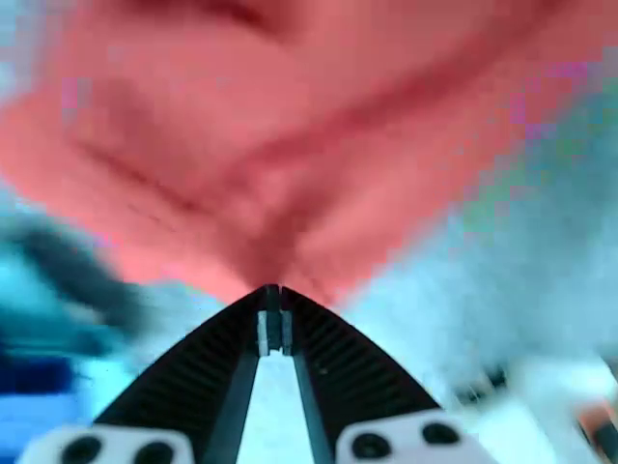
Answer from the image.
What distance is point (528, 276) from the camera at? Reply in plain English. I'd estimate 19.3cm.
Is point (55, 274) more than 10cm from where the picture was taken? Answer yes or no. yes
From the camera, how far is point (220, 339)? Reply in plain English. It's 10.6cm away.
